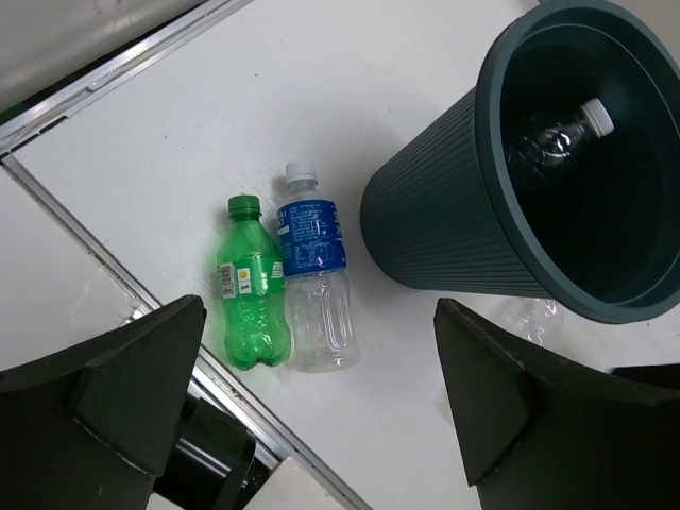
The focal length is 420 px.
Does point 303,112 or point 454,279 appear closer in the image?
point 454,279

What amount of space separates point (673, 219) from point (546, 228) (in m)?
0.107

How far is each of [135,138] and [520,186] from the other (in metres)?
0.372

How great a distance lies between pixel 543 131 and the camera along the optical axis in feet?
1.222

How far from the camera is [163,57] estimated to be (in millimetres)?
420

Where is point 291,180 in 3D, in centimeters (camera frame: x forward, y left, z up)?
(42.1, 4.1, 8.0)

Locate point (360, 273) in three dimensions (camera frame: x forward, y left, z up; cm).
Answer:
(47.1, -3.2, -1.6)

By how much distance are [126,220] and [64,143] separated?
8.8 cm

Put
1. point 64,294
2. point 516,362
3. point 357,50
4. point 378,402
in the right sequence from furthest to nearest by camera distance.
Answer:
1. point 357,50
2. point 378,402
3. point 64,294
4. point 516,362

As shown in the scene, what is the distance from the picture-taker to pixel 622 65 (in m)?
0.334

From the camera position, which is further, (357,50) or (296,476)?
(357,50)

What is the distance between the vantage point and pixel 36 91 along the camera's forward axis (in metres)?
0.393

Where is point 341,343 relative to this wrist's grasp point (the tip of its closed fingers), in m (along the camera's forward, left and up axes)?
(0.245, -0.014, -0.063)

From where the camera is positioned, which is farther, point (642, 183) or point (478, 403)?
point (642, 183)

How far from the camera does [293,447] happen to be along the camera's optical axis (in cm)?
42.1

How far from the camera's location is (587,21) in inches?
11.87

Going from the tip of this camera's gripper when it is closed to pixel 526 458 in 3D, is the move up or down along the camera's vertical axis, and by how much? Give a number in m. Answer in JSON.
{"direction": "down", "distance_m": 0.021}

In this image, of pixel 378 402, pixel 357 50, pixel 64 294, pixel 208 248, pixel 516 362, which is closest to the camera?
pixel 516 362

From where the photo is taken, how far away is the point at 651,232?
1.130 ft

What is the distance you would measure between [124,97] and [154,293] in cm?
19.3

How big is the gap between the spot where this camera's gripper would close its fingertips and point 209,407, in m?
0.187

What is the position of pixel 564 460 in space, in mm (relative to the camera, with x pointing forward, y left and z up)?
(66, -37, -32)

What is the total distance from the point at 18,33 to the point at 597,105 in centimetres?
49.1

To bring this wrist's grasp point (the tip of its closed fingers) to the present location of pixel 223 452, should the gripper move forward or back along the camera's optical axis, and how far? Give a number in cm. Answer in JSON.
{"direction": "forward", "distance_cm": 12.4}

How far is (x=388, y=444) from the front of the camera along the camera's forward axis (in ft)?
1.507

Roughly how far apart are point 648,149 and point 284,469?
443 mm

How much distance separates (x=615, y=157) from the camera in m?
0.374
